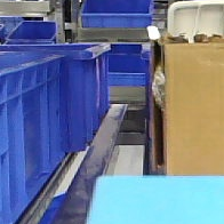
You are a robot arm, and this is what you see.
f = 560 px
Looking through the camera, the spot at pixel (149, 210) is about 104 millimetres away.
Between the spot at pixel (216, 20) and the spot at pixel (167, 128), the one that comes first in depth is the spot at pixel (167, 128).
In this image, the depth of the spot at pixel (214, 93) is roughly 554 millimetres.
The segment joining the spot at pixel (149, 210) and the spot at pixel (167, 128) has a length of 446 millimetres.
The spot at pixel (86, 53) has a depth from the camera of 892 millimetres.
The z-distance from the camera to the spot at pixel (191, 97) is 560 millimetres.
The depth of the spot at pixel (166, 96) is 541 millimetres.
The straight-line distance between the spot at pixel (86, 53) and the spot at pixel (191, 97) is 362 millimetres.
